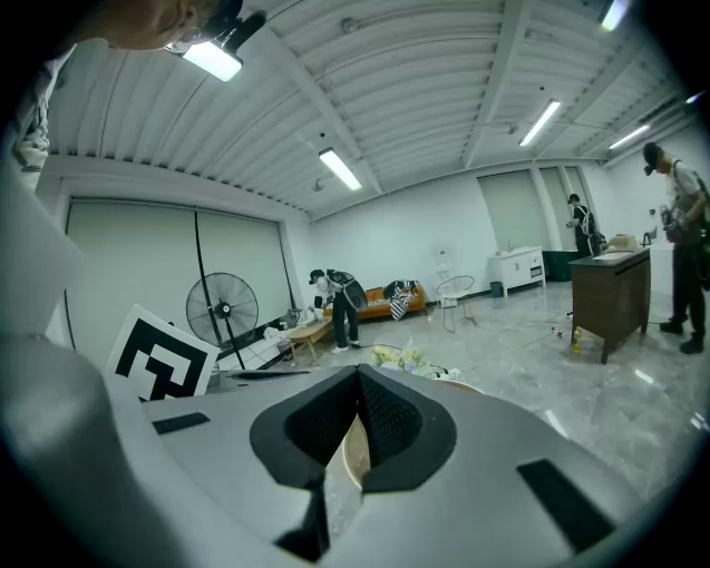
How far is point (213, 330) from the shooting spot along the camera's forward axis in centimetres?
139.1

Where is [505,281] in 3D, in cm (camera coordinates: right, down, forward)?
(274.9, -4.6, 246.7)

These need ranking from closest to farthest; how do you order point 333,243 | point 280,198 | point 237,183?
1. point 237,183
2. point 280,198
3. point 333,243

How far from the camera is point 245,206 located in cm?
230.0

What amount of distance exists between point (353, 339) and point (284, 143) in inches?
110.77

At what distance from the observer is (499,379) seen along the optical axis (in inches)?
37.08

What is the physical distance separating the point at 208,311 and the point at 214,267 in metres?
0.966

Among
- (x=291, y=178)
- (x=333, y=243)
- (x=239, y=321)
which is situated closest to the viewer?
(x=239, y=321)

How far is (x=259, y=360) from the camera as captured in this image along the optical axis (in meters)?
2.111

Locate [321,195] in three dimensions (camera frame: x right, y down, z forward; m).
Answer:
(-0.696, -1.834, 3.216)

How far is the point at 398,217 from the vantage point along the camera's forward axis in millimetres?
3416

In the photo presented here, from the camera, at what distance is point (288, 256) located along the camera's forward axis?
3273 millimetres

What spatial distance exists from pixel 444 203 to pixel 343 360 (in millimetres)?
3484

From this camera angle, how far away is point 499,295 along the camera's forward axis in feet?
8.597

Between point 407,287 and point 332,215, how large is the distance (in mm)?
2437

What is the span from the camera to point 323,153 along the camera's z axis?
62.91 inches

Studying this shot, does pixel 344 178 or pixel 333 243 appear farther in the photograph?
pixel 333 243

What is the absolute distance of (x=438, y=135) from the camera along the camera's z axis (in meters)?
1.903

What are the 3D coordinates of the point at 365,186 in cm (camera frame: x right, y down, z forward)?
(20.9, -207.7, 328.3)

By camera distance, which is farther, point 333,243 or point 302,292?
point 333,243

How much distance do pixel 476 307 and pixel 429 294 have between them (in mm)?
1047

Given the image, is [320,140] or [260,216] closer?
[320,140]

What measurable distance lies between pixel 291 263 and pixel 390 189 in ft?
8.421
